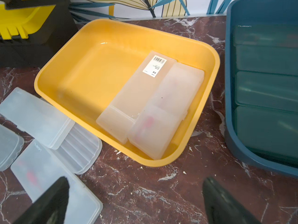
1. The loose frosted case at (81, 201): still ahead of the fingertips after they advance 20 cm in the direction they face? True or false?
False
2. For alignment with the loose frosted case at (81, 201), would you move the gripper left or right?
Left, as far as I can tell.
